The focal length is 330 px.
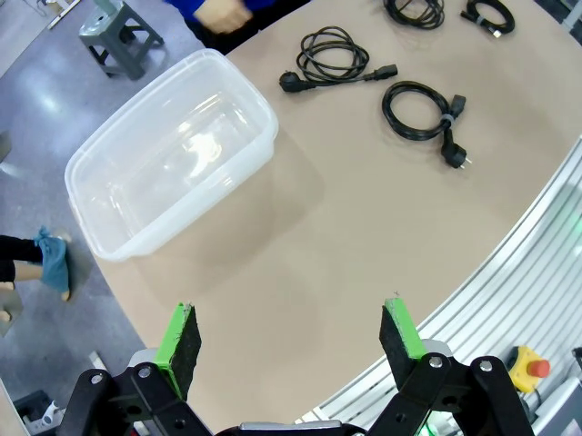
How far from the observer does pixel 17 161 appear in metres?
1.748

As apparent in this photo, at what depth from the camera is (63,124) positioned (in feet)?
5.679

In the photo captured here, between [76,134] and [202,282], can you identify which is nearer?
[202,282]

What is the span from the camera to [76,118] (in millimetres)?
1720

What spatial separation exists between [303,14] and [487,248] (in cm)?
57.4

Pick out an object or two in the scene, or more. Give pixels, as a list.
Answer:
- plug cable (334, 55)
- clear plastic tub (264, 109)
- loose cable (426, 23)
- tied cable (445, 120)

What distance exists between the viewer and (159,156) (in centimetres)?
55.4

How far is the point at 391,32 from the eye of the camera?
1.838ft

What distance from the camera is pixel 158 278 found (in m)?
0.527

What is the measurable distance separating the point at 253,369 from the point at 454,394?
44.2cm

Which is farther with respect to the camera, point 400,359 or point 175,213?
point 175,213

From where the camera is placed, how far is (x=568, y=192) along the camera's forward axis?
595 millimetres

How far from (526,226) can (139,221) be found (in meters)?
0.796

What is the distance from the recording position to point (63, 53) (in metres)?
1.894

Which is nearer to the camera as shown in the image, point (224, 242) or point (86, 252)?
point (224, 242)

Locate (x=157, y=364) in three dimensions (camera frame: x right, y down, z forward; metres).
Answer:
(-0.044, 0.047, 0.097)

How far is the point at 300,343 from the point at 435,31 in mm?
650

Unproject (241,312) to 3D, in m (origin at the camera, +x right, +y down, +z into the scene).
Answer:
(-0.075, 0.137, 0.500)
